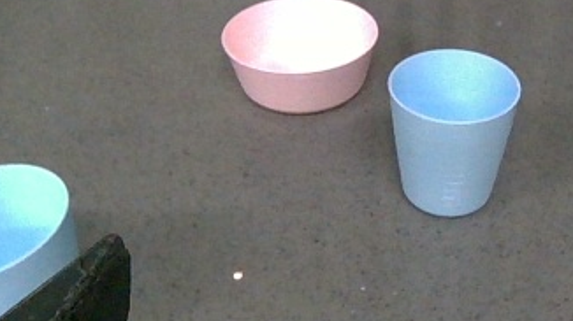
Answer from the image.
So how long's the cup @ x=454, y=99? around 10.4 cm
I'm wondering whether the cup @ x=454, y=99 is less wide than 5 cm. no
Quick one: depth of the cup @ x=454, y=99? around 44.7 cm
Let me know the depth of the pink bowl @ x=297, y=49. around 59.4 cm
